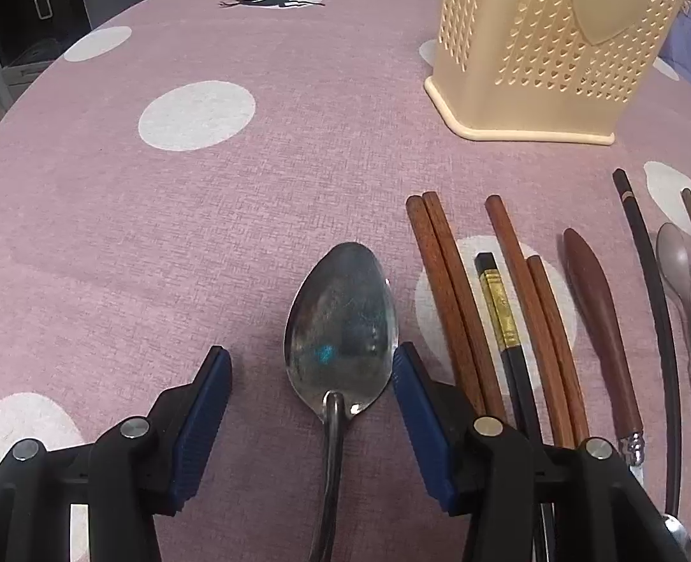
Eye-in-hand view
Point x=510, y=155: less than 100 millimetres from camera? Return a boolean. false
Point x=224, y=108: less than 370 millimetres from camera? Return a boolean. true
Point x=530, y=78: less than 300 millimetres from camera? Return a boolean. true
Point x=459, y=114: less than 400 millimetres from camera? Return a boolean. true
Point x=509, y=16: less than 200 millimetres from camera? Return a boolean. true
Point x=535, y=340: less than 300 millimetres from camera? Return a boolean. true
